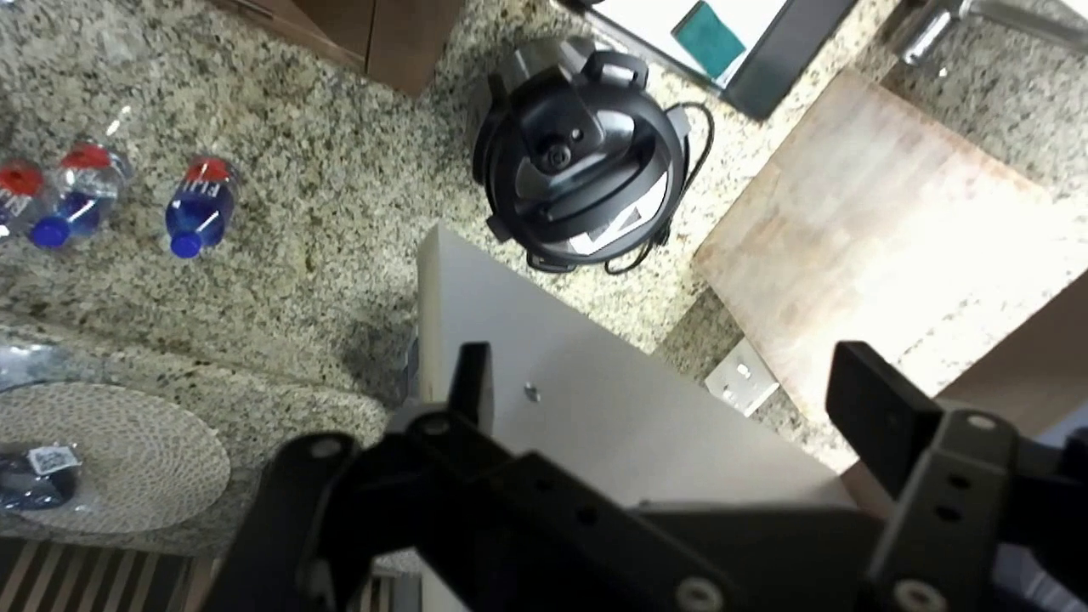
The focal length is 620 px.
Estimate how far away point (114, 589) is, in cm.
138.0
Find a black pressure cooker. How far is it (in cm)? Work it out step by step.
Position in the image: (586, 162)
Opposite edges: (527, 258), (629, 53)
Size in the image = √((629 − 527)² + (258 − 53)²) = 229 px
True size ≈ 25.5 cm
Depth = focal length × true size / size in the image = 620 × 25.5 / 229 = 69.0 cm
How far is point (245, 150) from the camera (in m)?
0.857
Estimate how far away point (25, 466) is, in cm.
95.3
